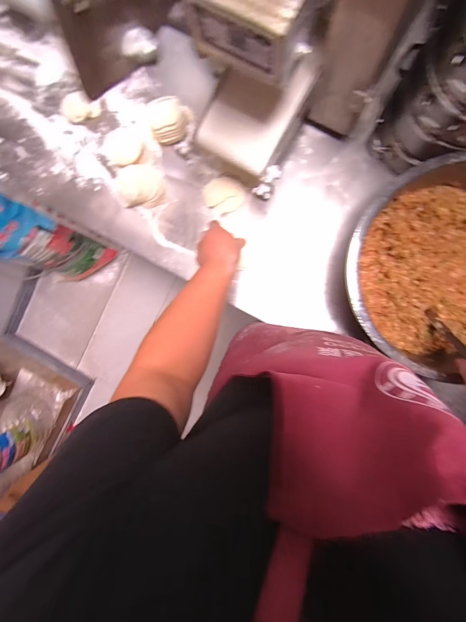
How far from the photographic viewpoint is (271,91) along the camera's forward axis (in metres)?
0.434

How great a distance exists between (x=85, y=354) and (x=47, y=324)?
0.848 ft

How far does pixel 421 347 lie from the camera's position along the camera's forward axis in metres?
0.491

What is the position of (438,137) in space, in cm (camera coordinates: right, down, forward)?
(31.5, -26.5, 41.7)

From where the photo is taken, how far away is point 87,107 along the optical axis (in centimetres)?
59.2

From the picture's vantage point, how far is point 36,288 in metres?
1.482

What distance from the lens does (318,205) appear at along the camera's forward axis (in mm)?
566

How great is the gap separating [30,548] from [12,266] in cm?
150.9

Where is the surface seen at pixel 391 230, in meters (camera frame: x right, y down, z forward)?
(0.280, -0.142, 0.482)

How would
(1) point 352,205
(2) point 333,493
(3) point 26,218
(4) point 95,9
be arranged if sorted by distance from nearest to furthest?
(4) point 95,9, (2) point 333,493, (1) point 352,205, (3) point 26,218

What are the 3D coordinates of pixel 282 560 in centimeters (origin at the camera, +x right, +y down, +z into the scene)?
(2.4, 12.1, 13.2)

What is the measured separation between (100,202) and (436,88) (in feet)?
2.050

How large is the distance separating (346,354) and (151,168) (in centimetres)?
53.3

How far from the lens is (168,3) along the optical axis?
14.7 cm

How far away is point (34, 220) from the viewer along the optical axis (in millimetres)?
1006

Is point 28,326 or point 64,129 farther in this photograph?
point 28,326

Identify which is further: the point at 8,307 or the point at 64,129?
the point at 8,307

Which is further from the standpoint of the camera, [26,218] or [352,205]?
[26,218]

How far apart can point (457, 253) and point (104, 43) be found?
1.965 ft

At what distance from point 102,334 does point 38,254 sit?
55.6 cm

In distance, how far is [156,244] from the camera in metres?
0.587

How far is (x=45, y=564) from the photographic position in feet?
0.570

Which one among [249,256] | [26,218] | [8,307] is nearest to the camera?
[249,256]
